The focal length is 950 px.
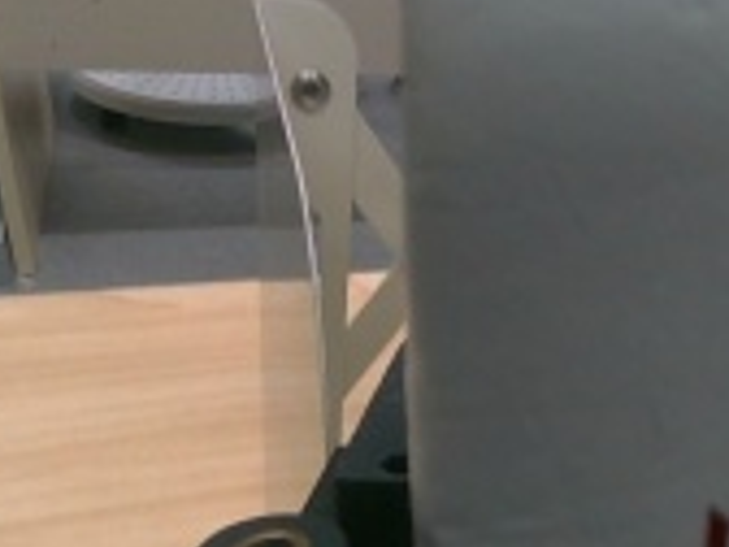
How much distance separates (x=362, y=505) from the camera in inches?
3.21

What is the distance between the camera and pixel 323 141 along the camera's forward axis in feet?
0.793

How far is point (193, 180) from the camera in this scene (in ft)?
5.913

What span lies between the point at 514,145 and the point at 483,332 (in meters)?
0.012

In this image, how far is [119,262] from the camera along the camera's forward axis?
61.00 inches

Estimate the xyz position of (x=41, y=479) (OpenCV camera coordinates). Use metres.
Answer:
(-0.102, 0.068, 0.333)

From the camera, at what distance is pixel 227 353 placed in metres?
0.396

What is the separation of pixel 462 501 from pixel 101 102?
6.092 feet

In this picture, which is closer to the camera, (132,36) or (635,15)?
(635,15)

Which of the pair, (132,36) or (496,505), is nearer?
(496,505)

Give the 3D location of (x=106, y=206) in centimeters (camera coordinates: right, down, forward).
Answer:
(-41.0, -10.7, 169.8)

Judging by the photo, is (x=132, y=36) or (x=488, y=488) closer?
(x=488, y=488)

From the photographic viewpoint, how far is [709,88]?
48 mm

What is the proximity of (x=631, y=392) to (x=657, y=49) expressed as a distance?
0.064 feet

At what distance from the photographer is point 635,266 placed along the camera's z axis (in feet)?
0.171

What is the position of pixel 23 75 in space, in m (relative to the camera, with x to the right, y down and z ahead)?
(-0.491, -0.291, 1.576)

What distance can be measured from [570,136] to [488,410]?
0.018 meters

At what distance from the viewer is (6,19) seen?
135.6 cm

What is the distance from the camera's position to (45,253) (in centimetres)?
156.2

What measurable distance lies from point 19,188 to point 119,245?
16.9 cm

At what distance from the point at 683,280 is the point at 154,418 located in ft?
1.070
